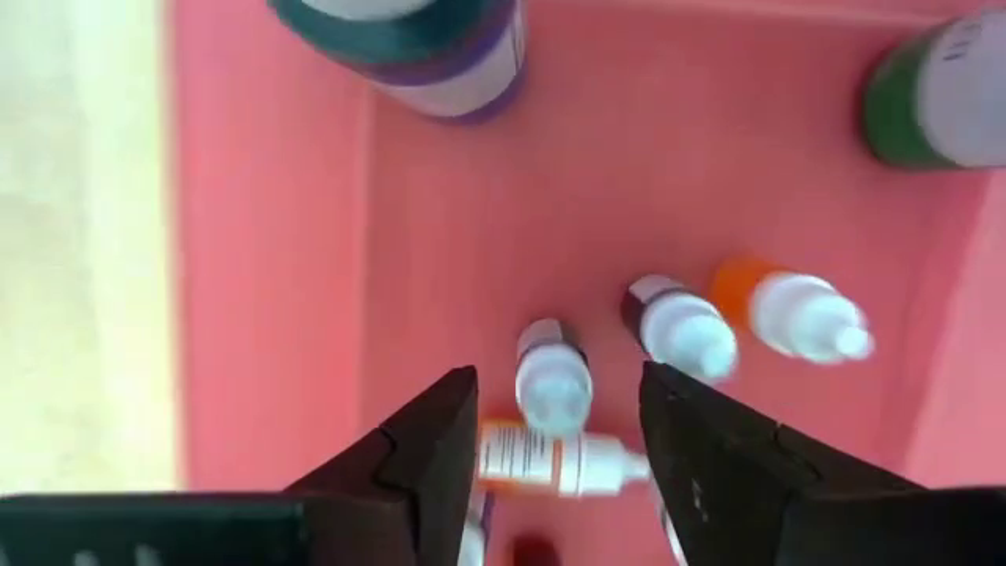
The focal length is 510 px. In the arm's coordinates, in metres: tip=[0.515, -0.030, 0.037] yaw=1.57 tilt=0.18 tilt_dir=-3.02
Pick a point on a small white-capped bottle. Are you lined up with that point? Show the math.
Small white-capped bottle: pixel (554, 378)
Going straight down, the gripper lands at: (551, 363)
Gap right in the image ≈ 0.001 m
Gap up in the image ≈ -0.002 m
Image right, in the arm's axes = (cos(yaw), sin(yaw)) = (cos(1.57), sin(1.57)) = (0.001, 1.000)
Image up, in the arm's axes = (-sin(yaw), cos(yaw)) = (-1.000, 0.001)
Move = gap right × image right + gap up × image up = 0.001 × (0.001, 1.000) + (-0.002) × (-1.000, 0.001) = (0.002, 0.001) m
Goal = tip + move = (0.515, -0.030) + (0.002, 0.001) = (0.517, -0.029) m
Distance to move = √(0.002² + 0.001²) = 0.002 m
Lined up (within 0.02 m)? 0.002 < 0.02, so yes
